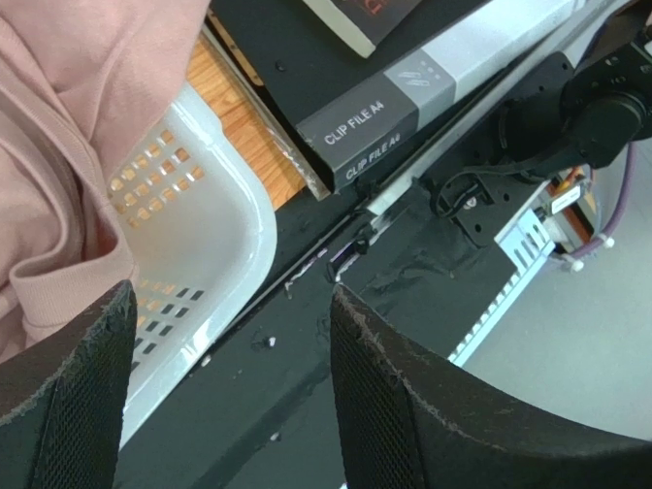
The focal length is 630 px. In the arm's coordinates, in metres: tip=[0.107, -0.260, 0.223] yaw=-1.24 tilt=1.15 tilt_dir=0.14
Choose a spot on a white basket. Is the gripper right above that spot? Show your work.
White basket: pixel (217, 213)
Where the gripper would land: (78, 339)
Error right in the image ≈ 0.045 m
Error up in the image ≈ 0.055 m
Image right, in the arm's axes = (cos(yaw), sin(yaw)) = (cos(-1.24), sin(-1.24)) = (0.325, -0.946)
Image up, in the arm's axes = (-sin(yaw), cos(yaw)) = (0.946, 0.325)
Move = error right × image right + error up × image up = 0.045 × (0.325, -0.946) + 0.055 × (0.946, 0.325) = (0.067, -0.025) m
Goal = tip + move = (0.107, -0.260) + (0.067, -0.025) = (0.174, -0.285) m
Length of the move = √(0.067² + (-0.025)²) = 0.072 m
Lined up (within 0.02 m)? 0.072 ≥ 0.02, so no
